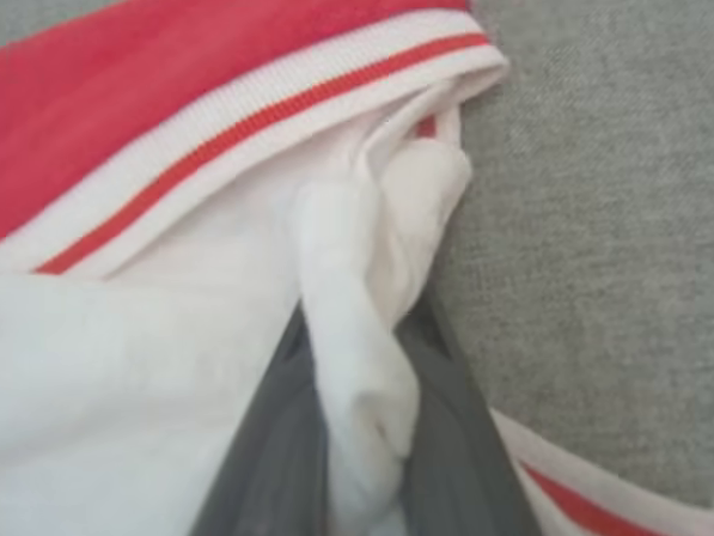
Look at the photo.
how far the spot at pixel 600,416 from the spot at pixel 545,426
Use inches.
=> 0.3
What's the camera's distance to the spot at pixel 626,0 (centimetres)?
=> 11.7
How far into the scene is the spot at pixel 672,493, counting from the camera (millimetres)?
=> 79
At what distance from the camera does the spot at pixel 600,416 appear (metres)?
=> 0.083
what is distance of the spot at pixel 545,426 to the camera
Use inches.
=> 3.3
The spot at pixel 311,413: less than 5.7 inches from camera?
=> yes
